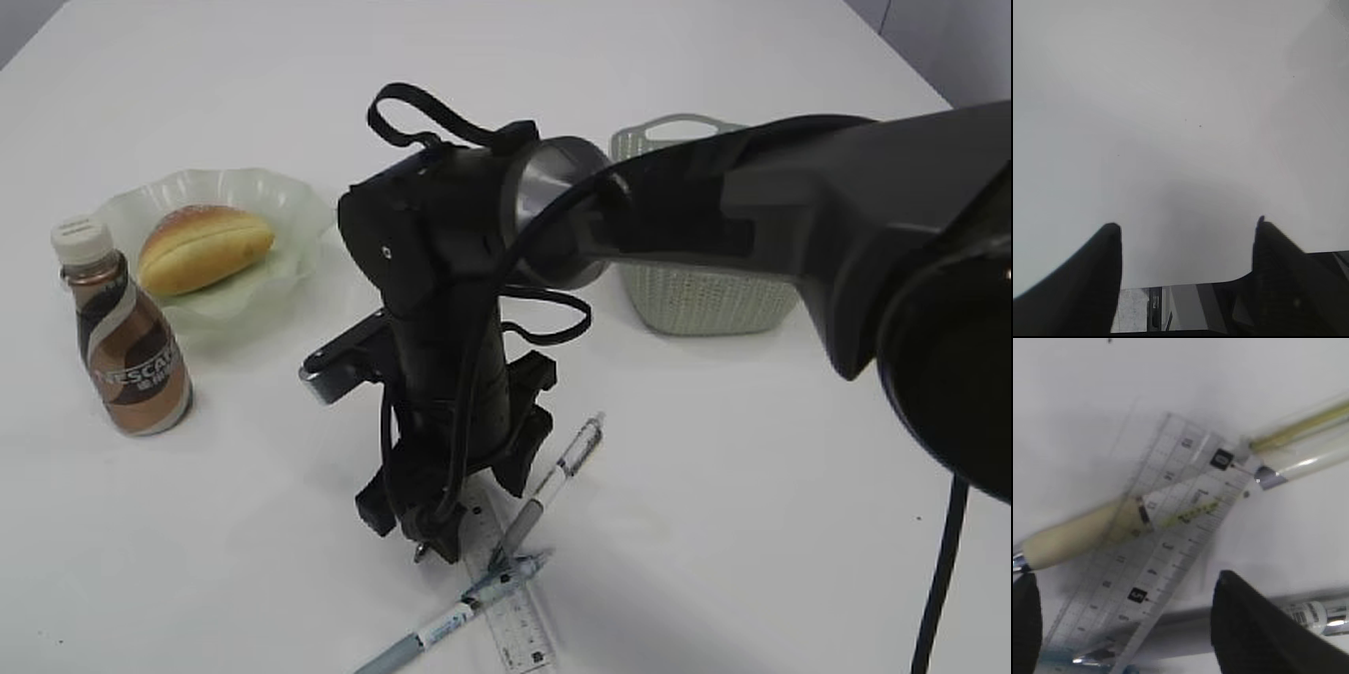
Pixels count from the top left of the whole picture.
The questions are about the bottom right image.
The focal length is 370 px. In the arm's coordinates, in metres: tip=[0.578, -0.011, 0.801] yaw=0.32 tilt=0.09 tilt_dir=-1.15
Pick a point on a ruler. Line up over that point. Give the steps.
Ruler: at (1165, 565)
Going straight down, the gripper lands at: (1125, 583)
Error right in the image ≈ 0.012 m
Error up in the image ≈ 0.010 m
Image right, in the arm's axes = (cos(yaw), sin(yaw)) = (cos(0.32), sin(0.32)) = (0.949, 0.315)
Image up, in the arm's axes = (-sin(yaw), cos(yaw)) = (-0.315, 0.949)
Move = error right · image right + error up · image up = 0.012 · (0.949, 0.315) + 0.010 · (-0.315, 0.949) = (0.008, 0.013) m
New position = tip + move = (0.578, -0.011) + (0.008, 0.013) = (0.586, 0.002) m
Length of the move = √(0.008² + 0.013²) = 0.015 m
Lined up before moving (within 0.02 m)? 0.015 < 0.02, so yes
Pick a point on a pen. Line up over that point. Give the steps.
Pen: at (1090, 535)
Going straight down, the gripper lands at: (1125, 583)
Error right in the image ≈ -0.011 m
Error up in the image ≈ 0.018 m
Image right, in the arm's axes = (cos(yaw), sin(yaw)) = (cos(0.32), sin(0.32)) = (0.949, 0.315)
Image up, in the arm's axes = (-sin(yaw), cos(yaw)) = (-0.315, 0.949)
Move = error right · image right + error up · image up = -0.011 · (0.949, 0.315) + 0.018 · (-0.315, 0.949) = (-0.016, 0.014) m
New position = tip + move = (0.578, -0.011) + (-0.016, 0.014) = (0.562, 0.003) m
Length of the move = √((-0.016)² + 0.014²) = 0.021 m
Lined up before moving (within 0.02 m)? 0.021 ≥ 0.02, so no
